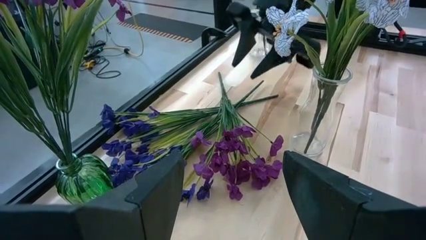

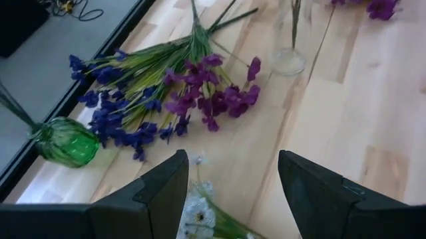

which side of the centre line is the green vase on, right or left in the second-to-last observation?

Left.

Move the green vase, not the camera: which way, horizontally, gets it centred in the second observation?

Right.

